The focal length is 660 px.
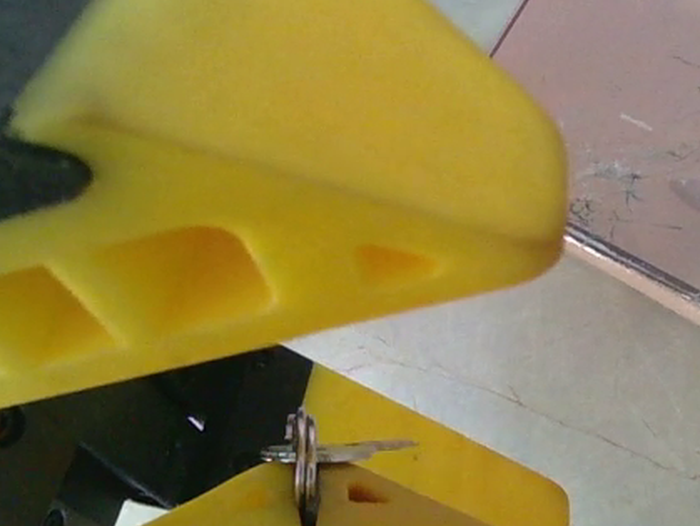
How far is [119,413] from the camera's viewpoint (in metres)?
0.121

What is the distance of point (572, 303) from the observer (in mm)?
249

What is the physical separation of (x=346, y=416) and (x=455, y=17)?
232mm

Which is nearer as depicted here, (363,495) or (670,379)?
(363,495)

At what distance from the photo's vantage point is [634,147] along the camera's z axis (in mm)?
163

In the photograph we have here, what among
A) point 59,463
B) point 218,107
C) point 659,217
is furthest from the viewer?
point 659,217

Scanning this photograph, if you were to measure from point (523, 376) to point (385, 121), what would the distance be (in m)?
0.225

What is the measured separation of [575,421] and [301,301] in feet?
0.702

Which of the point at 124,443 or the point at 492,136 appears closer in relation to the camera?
the point at 492,136

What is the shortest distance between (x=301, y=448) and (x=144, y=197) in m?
0.055

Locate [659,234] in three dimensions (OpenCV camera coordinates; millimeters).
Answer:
(70, -7, 155)

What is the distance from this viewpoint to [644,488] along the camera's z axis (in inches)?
8.70

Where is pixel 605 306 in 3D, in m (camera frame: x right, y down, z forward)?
(0.091, 0.015, 0.242)

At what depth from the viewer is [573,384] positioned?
0.793ft

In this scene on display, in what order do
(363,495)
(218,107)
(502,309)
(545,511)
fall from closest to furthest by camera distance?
1. (218,107)
2. (363,495)
3. (545,511)
4. (502,309)

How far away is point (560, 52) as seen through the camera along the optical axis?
0.589ft

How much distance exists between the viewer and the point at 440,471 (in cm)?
13.1

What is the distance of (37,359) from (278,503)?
3.9cm

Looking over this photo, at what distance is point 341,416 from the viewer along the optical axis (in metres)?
0.143

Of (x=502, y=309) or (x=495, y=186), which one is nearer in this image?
(x=495, y=186)

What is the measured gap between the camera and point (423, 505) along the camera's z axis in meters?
0.079

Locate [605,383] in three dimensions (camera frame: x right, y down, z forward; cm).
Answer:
(8.8, 4.2, 23.6)

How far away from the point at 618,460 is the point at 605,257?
0.325 ft
